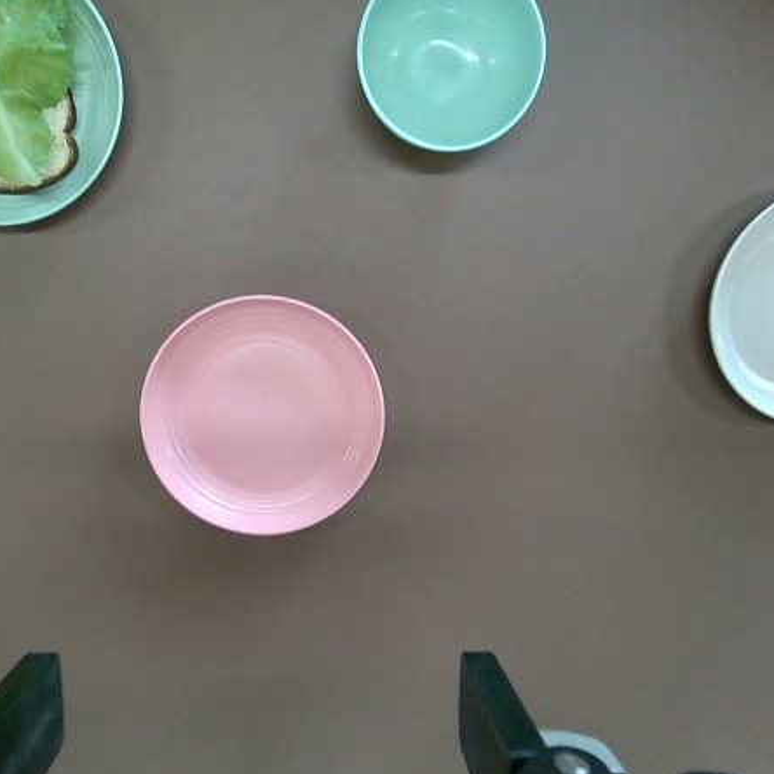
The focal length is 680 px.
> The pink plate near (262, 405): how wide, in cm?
It's about 19.6 cm across.
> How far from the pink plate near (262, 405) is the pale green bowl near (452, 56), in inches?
Approximately 12.1 in.
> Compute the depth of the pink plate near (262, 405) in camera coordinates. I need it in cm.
It's 57.0 cm away.
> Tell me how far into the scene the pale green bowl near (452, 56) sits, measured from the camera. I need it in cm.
The pale green bowl near (452, 56) sits about 50.6 cm away.
